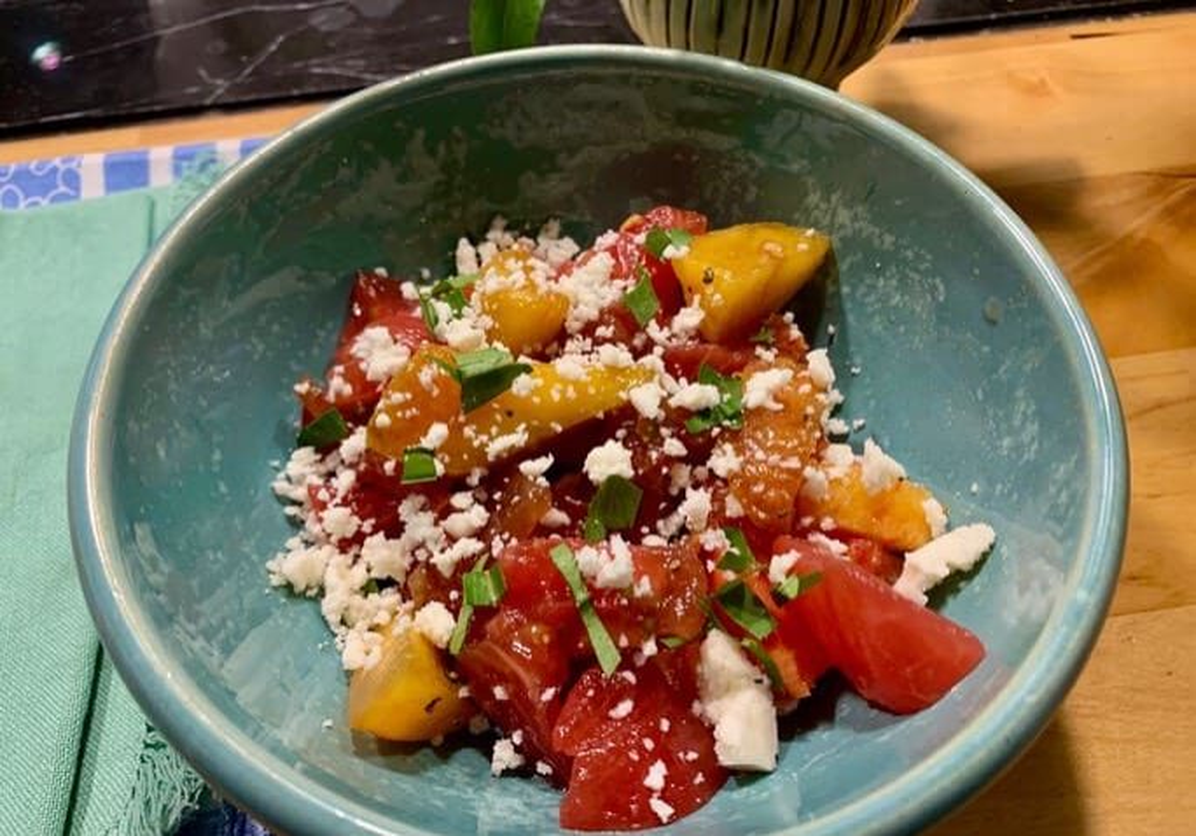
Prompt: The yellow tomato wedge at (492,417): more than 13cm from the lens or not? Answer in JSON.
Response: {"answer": true}

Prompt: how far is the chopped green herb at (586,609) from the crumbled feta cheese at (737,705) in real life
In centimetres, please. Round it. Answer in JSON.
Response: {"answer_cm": 3}

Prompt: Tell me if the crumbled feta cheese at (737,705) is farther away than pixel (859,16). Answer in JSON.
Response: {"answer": false}

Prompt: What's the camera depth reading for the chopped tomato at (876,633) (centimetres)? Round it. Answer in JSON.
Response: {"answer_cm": 29}

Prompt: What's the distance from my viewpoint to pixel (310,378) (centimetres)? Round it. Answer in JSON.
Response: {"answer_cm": 36}

